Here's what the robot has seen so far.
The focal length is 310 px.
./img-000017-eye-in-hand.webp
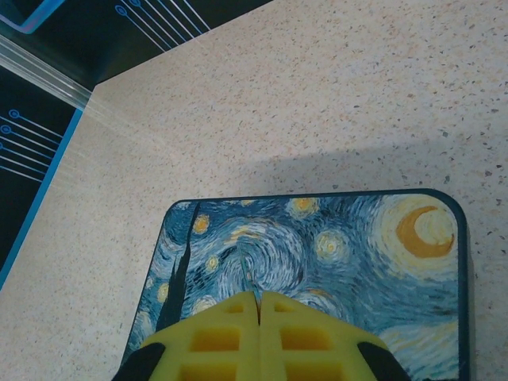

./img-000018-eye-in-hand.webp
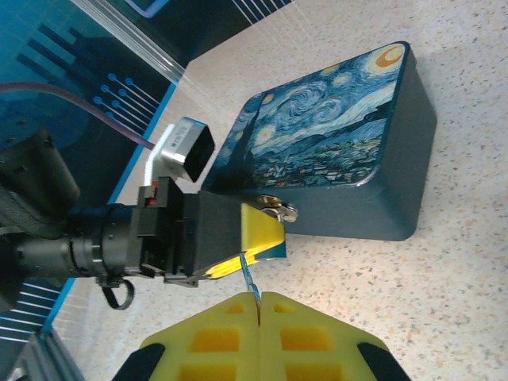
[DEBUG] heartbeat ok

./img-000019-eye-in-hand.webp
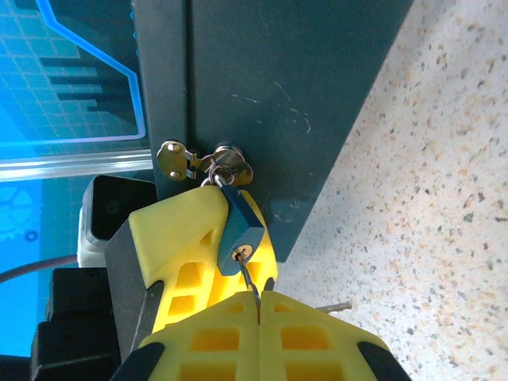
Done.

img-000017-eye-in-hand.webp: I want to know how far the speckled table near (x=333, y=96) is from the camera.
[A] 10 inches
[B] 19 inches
A

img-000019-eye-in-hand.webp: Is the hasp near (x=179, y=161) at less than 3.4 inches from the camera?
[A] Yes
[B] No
B

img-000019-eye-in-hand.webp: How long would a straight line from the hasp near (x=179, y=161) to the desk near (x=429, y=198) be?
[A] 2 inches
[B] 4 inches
B

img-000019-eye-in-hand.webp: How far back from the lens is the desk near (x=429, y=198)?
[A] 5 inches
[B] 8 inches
A

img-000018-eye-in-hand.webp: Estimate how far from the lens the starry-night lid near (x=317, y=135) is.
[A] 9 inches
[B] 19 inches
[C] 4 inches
A

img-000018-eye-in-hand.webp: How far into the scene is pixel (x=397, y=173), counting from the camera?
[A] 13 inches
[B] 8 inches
B

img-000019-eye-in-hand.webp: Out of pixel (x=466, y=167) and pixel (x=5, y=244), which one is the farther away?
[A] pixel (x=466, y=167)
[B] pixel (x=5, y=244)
B

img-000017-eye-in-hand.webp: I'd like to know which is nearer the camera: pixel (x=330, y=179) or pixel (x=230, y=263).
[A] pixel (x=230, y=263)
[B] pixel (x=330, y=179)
A

